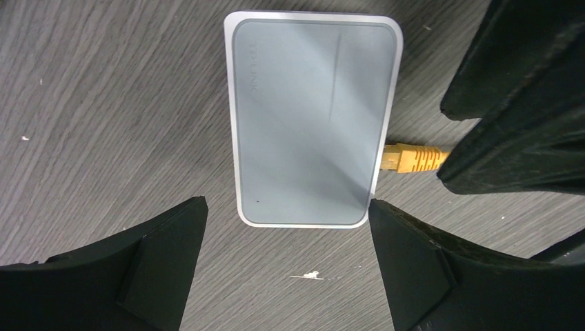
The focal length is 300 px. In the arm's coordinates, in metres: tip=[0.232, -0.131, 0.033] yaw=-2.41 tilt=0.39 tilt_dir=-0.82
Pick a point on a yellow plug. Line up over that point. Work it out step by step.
Yellow plug: pixel (405, 158)
Going straight down, the gripper lands at: (285, 201)
Error right in the image ~ 0.060 m
Error up in the image ~ 0.020 m
Image right, in the arm's axes = (cos(yaw), sin(yaw)) = (cos(-2.41), sin(-2.41)) = (-0.744, -0.668)
Image up, in the arm's axes = (-sin(yaw), cos(yaw)) = (0.668, -0.744)
Move = error right * image right + error up * image up = 0.060 * (-0.744, -0.668) + 0.020 * (0.668, -0.744) = (-0.031, -0.055) m
Goal = tip + move = (0.232, -0.131) + (-0.031, -0.055) = (0.201, -0.186) m
Distance to move = sqrt((-0.031)**2 + (-0.055)**2) = 0.063 m
Lined up already (within 0.02 m)? 0.063 >= 0.02, so no
